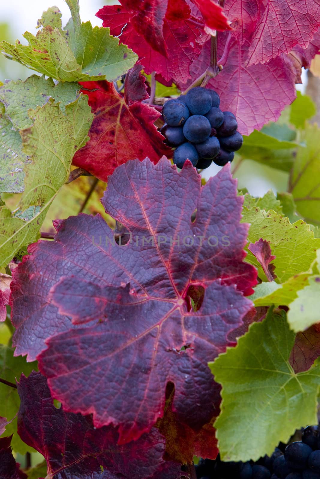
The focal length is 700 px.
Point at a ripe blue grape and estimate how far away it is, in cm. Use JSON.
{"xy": [197, 129], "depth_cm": 34.7}
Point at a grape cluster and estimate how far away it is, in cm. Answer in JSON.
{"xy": [200, 129], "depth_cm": 34.8}
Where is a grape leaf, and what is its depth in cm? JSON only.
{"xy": [137, 298], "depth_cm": 30.9}
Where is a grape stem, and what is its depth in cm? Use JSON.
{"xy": [226, 51], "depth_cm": 36.8}
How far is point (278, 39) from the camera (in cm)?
35.3
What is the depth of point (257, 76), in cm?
38.4
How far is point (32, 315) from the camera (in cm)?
31.7
